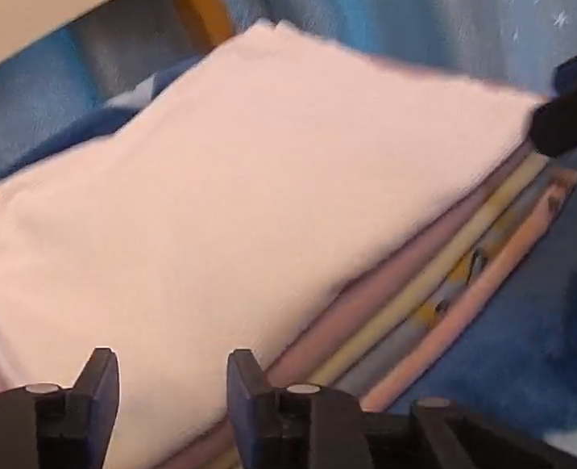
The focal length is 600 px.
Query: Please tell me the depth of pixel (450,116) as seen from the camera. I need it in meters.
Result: Looks like 0.25 meters.
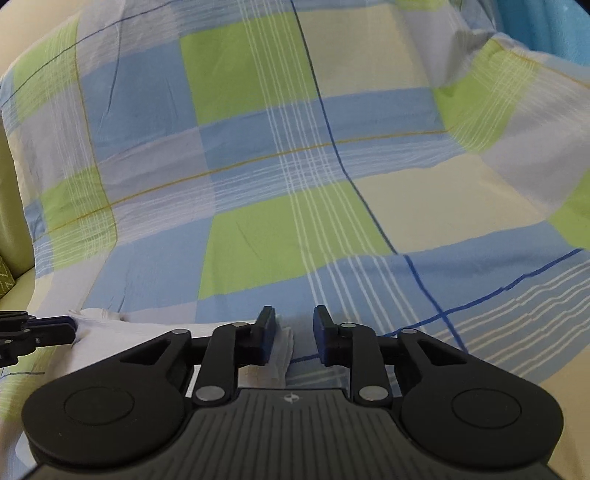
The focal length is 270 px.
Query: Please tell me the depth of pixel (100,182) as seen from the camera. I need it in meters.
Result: Looks like 0.34 meters.
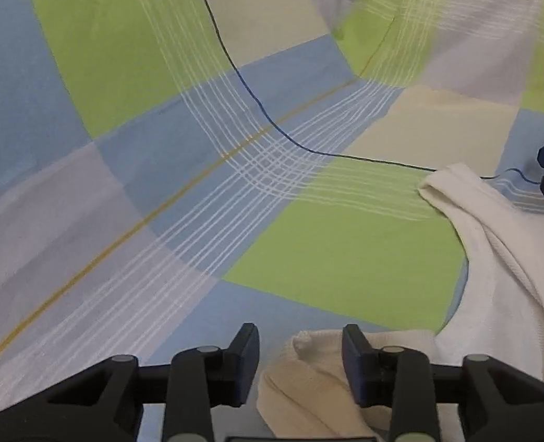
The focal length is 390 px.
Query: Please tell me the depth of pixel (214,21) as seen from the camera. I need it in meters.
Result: Looks like 0.35 meters.
